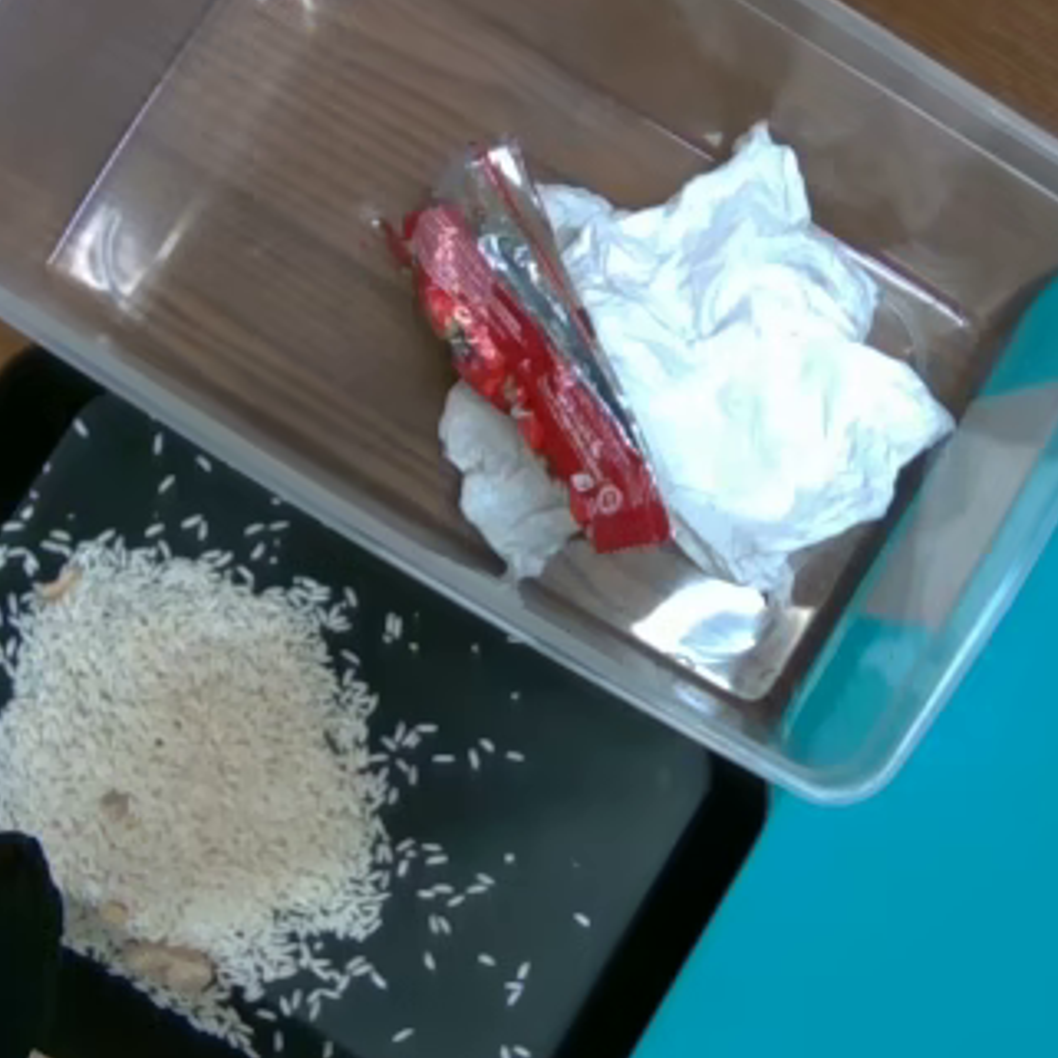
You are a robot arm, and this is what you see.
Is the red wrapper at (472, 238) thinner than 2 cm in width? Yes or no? No.
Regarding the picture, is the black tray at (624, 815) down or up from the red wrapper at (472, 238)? Down.
